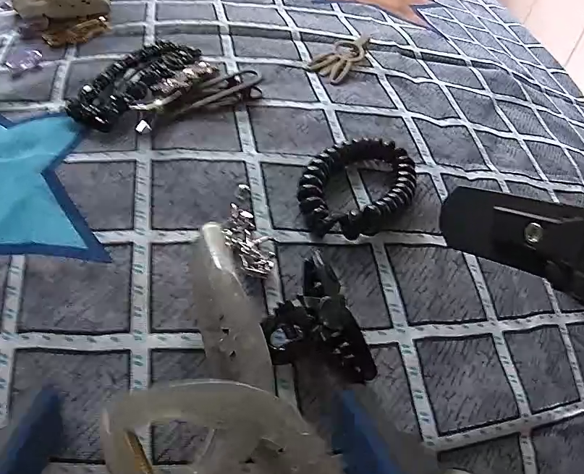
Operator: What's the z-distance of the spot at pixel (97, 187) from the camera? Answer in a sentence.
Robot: The z-distance from the camera to the spot at pixel (97, 187) is 15.6 centimeters.
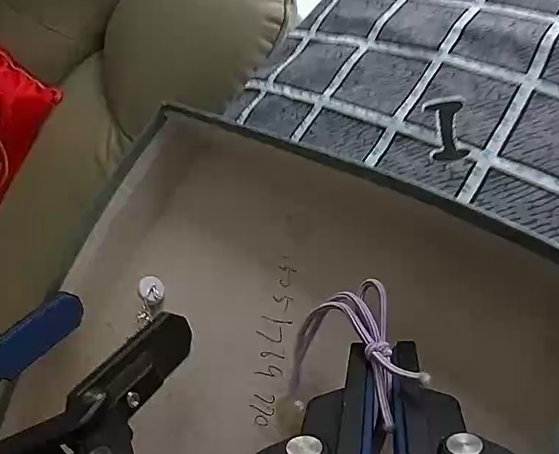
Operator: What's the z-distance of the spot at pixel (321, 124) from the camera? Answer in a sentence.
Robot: The z-distance from the camera to the spot at pixel (321, 124) is 20.1 centimeters.
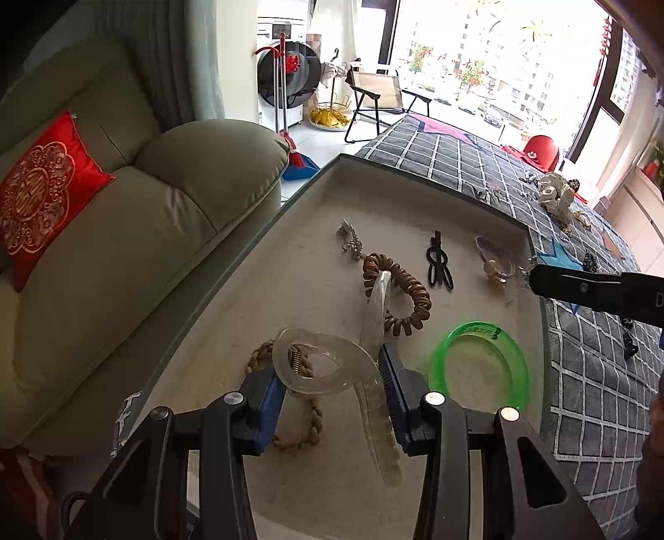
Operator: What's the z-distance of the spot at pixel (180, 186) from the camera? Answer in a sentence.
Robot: The z-distance from the camera to the spot at pixel (180, 186) is 37.3 centimeters.
